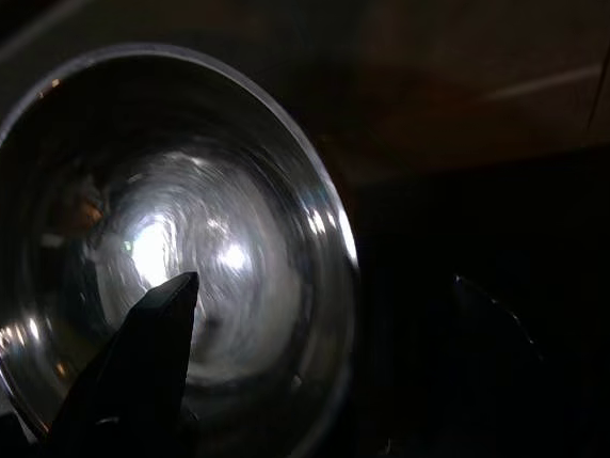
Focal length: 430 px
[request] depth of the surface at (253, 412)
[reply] about 146 mm
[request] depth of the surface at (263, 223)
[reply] about 152 mm
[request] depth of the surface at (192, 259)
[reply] about 161 mm
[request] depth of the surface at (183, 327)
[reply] about 121 mm
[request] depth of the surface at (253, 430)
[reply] about 153 mm
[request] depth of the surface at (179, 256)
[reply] about 162 mm
